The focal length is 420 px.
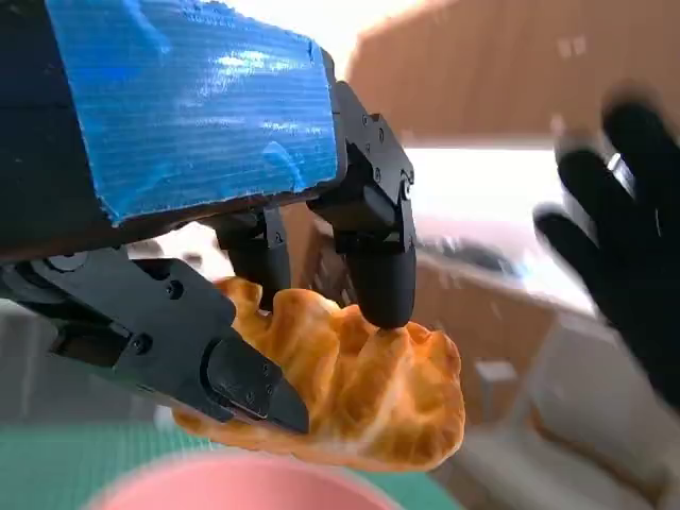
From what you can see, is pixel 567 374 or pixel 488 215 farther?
pixel 488 215

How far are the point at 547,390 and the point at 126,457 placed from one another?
1.331m

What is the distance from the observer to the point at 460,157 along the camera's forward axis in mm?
2453

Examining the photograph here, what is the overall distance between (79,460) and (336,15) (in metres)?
3.685

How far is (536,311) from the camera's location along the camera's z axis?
165.3 cm

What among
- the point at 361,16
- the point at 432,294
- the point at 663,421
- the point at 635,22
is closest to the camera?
the point at 663,421

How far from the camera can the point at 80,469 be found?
13.83 inches

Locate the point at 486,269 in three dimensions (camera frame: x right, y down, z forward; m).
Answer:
(0.739, 0.059, 2.089)

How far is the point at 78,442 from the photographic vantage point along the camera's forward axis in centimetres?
38.2

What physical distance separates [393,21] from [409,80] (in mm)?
580

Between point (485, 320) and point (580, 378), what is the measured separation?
22.47 inches

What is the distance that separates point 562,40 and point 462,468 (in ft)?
5.916

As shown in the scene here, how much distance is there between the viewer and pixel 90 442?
0.386m

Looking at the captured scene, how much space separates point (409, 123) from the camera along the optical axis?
265.9 centimetres

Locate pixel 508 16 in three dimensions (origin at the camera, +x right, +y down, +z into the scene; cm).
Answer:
(86.0, -122.3, 209.2)

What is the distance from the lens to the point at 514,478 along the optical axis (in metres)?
1.034

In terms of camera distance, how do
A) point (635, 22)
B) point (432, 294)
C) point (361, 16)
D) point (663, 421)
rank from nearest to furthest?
point (663, 421) < point (635, 22) < point (432, 294) < point (361, 16)

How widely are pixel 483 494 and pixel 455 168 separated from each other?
185.4 cm

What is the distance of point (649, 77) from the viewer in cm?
151.0

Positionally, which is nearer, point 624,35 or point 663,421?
point 663,421

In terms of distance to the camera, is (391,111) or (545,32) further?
(391,111)

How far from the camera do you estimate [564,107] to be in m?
1.782

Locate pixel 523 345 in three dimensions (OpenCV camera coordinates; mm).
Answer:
(744, 356, 1673)
